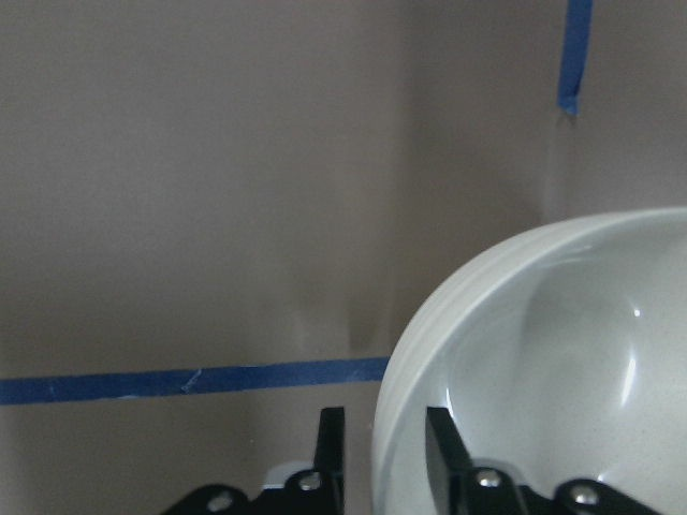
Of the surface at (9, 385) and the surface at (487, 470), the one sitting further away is the surface at (9, 385).
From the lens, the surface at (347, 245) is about 18 cm away.
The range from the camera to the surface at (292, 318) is 18 cm.
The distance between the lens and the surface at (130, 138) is 16 cm.
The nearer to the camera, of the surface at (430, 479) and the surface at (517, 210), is the surface at (430, 479).
